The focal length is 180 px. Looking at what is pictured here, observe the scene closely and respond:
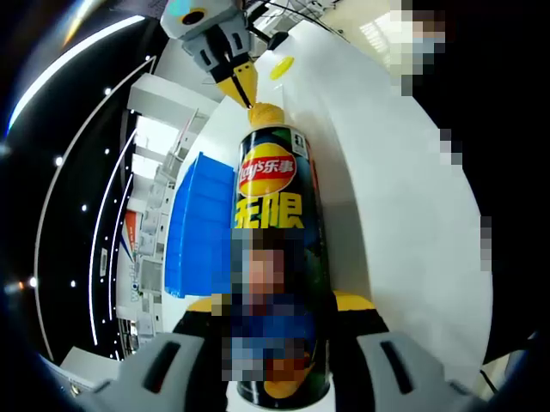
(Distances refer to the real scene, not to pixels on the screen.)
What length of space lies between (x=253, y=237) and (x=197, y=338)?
0.203 ft

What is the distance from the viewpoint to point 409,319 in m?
0.075

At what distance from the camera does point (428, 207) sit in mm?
87

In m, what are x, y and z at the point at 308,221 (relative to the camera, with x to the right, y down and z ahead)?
(0.017, 0.008, 0.115)

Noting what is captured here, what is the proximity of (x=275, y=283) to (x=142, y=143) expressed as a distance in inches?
270.89

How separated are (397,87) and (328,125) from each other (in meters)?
0.086

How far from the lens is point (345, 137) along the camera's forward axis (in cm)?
15.2

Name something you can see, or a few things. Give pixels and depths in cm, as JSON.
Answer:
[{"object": "blue box", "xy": [202, 223], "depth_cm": 23.5}, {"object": "chips", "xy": [265, 113], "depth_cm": 16.9}, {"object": "white table", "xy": [404, 215], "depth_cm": 9.9}, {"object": "yellow lid", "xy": [282, 67], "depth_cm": 30.3}]

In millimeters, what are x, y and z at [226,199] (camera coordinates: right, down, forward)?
(-89, -15, 283)

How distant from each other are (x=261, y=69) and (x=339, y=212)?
1.732 ft

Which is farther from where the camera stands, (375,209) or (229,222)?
(229,222)

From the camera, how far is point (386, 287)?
0.095 metres

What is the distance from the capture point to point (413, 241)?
0.296 feet

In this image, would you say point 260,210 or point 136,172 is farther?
point 136,172

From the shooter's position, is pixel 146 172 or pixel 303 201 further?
pixel 146 172

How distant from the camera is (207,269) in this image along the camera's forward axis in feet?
0.712

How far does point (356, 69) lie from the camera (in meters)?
0.156

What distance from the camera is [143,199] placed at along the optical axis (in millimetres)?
5079
